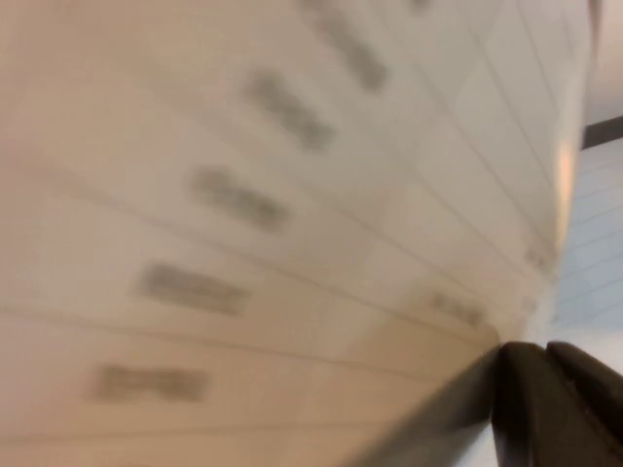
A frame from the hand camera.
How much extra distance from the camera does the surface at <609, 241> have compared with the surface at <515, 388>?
10.5 cm.
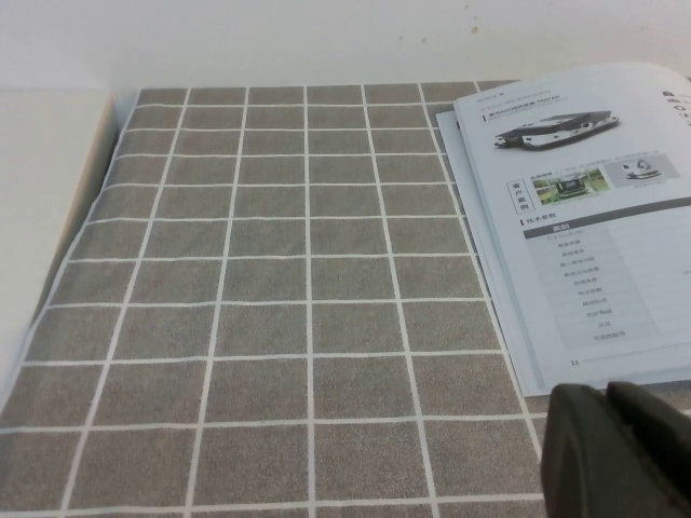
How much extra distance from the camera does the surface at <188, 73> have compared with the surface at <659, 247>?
20.9 cm.
